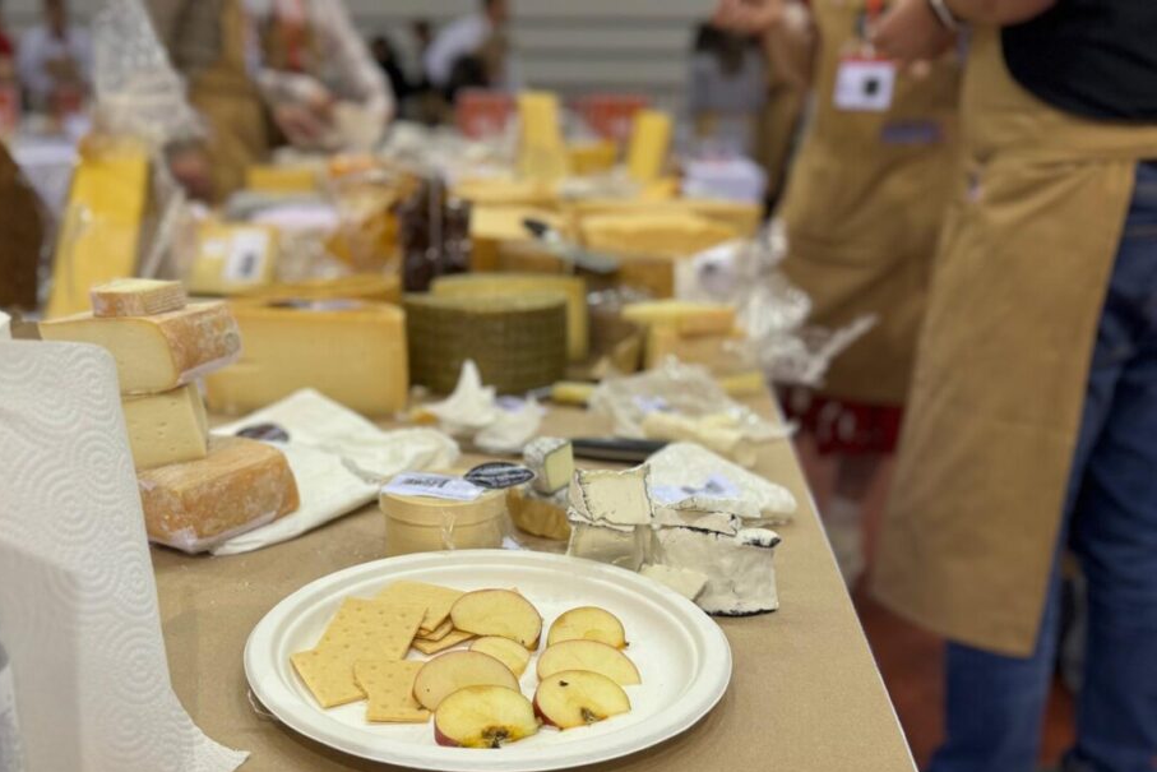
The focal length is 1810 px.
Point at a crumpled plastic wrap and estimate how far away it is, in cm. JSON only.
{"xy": [684, 411], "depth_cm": 146.3}
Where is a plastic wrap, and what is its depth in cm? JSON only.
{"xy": [768, 310], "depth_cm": 184.1}
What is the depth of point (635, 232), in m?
2.007
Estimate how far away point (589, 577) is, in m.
1.112
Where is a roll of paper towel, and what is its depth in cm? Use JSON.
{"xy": [52, 565], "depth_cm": 88.4}
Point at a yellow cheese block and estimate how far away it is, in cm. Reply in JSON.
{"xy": [318, 357], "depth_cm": 147.9}
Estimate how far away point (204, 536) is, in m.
1.180
